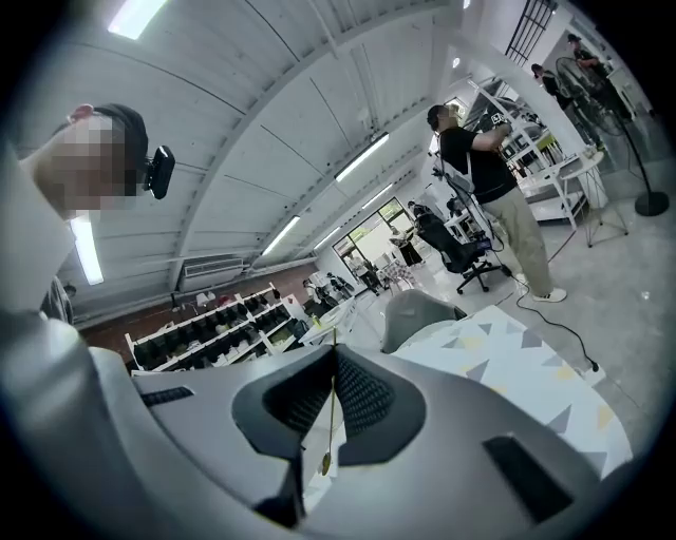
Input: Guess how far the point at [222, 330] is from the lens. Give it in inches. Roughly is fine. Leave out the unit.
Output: 88
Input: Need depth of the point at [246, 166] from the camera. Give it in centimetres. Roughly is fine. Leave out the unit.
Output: 168
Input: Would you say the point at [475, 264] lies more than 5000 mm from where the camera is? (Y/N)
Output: N
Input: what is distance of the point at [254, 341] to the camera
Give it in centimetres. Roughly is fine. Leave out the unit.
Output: 253
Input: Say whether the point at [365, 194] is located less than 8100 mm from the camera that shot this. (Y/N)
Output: Y
